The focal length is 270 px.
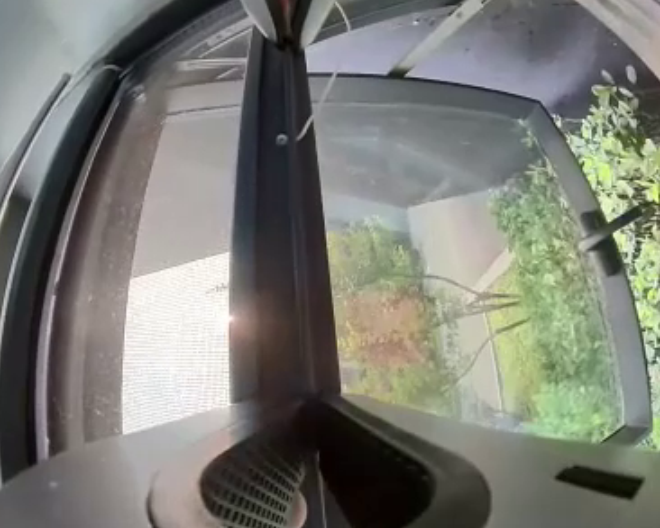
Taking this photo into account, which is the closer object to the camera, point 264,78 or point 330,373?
point 330,373

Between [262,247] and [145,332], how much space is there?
25.8 centimetres

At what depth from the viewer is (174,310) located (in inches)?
11.56

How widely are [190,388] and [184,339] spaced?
56mm

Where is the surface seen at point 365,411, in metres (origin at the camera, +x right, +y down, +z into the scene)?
(0.013, 0.052, 0.089)

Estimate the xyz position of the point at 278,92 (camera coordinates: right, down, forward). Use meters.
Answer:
(-0.032, -0.111, 0.156)

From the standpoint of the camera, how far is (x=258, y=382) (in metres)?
0.110

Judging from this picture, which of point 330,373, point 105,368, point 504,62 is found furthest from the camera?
point 504,62

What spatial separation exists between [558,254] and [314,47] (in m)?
0.534

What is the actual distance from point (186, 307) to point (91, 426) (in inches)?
6.75

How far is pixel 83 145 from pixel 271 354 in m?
0.390

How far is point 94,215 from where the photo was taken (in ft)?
0.847

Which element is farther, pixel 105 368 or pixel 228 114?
pixel 228 114

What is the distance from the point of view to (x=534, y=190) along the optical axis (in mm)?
437

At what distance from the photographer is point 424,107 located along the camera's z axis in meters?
0.469

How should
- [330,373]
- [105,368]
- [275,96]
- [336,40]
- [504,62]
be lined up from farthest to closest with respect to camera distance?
[504,62] → [336,40] → [105,368] → [275,96] → [330,373]

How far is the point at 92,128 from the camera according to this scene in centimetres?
27.8

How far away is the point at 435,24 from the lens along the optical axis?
342 millimetres

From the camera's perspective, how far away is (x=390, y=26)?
1.157ft

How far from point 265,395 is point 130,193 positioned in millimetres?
359

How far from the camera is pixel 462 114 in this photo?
0.477 meters

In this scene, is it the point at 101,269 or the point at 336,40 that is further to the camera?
the point at 336,40

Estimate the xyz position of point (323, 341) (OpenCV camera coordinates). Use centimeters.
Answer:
(-0.3, 3.5, 11.9)
